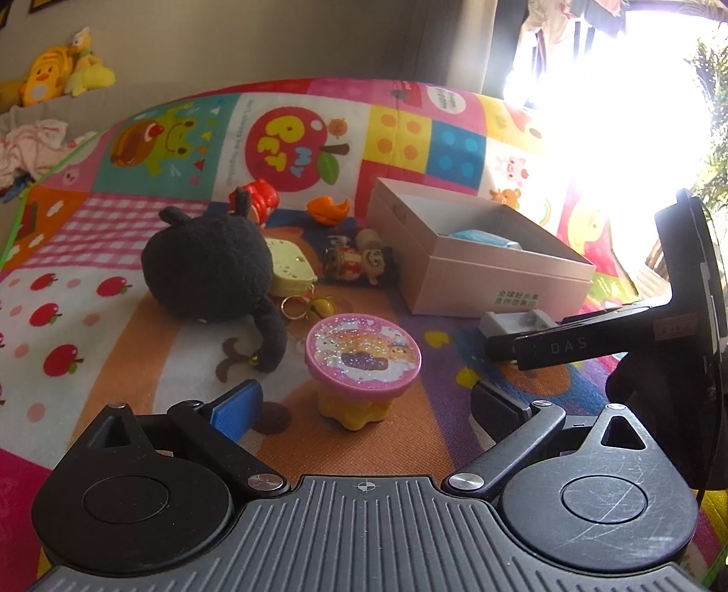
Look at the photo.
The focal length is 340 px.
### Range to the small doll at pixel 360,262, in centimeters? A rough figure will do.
The camera is 29 cm from the small doll at pixel 360,262.

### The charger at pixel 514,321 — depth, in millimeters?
It's about 271 mm away.

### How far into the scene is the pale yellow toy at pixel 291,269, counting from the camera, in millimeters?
I'd estimate 249 mm.

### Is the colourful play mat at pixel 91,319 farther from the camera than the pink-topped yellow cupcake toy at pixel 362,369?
yes

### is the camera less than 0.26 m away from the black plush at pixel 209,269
yes

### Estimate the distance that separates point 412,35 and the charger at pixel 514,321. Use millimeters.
Best guess: 981 mm.

